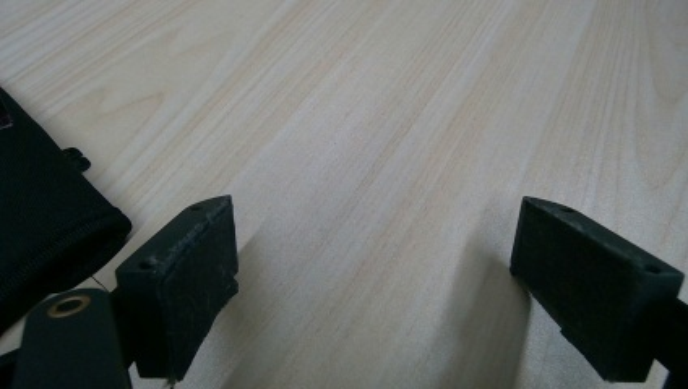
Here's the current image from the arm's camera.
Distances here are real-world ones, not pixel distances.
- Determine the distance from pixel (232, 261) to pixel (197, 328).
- 0.019 meters
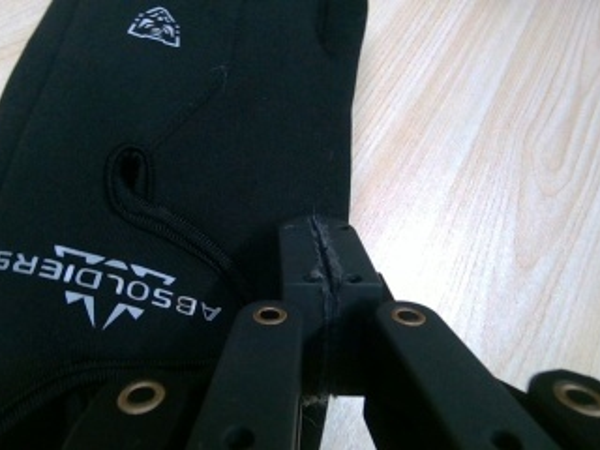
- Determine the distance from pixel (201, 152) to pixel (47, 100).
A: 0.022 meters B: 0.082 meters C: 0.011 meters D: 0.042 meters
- D
